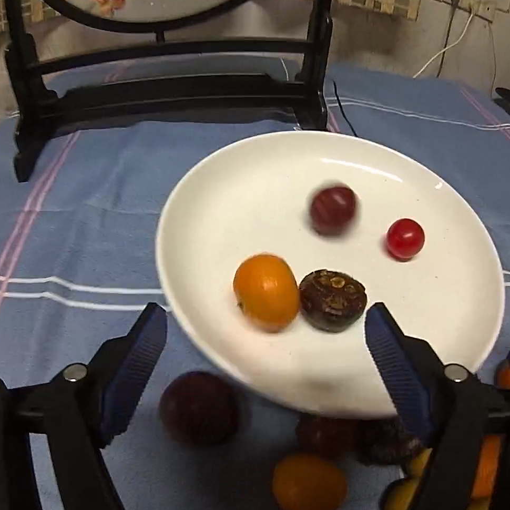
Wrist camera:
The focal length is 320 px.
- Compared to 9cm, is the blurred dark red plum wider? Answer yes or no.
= no
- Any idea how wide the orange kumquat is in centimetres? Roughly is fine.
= 3
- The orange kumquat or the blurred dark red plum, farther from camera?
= blurred dark red plum
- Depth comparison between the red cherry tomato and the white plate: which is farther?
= white plate
